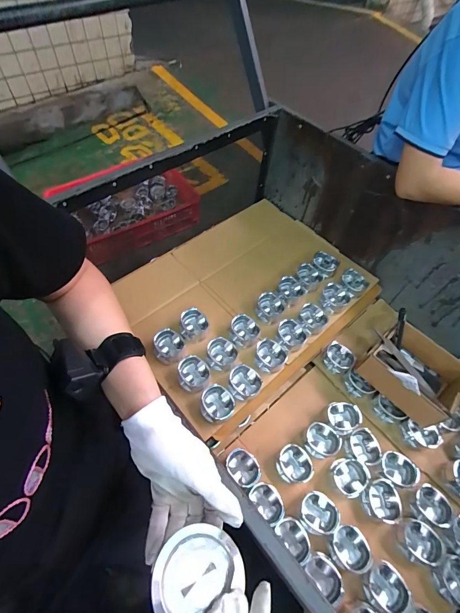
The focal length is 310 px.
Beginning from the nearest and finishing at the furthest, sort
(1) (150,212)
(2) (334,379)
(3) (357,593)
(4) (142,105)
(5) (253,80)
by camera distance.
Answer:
1. (3) (357,593)
2. (2) (334,379)
3. (5) (253,80)
4. (1) (150,212)
5. (4) (142,105)

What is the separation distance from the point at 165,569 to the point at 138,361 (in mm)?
185

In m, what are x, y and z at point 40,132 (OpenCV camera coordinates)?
(-1.210, -1.112, 1.979)

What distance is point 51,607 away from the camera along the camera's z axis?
0.35 meters

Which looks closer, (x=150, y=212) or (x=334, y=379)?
(x=334, y=379)

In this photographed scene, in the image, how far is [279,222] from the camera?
1.06 m

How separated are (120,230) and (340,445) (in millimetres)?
1215

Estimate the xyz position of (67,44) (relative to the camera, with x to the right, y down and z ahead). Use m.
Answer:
(-0.970, -1.568, 1.856)

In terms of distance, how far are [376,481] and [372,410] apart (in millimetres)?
170

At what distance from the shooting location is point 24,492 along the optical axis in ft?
0.73

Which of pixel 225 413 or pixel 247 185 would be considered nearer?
pixel 225 413

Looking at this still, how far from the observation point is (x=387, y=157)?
803 millimetres

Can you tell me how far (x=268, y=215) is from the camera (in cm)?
107.1

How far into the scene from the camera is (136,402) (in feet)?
1.03

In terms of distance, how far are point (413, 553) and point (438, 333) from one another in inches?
21.21

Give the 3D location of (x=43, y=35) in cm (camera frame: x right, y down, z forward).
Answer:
(-106.7, -155.8, 178.1)

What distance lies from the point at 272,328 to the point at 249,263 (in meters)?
0.24

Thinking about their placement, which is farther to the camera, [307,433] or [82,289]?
[307,433]

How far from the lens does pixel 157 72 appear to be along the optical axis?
220.2 cm

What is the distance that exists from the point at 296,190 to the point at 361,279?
1.154ft

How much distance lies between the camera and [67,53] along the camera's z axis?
1891 mm

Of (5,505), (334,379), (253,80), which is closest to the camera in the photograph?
(5,505)

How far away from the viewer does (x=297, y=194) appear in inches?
39.21
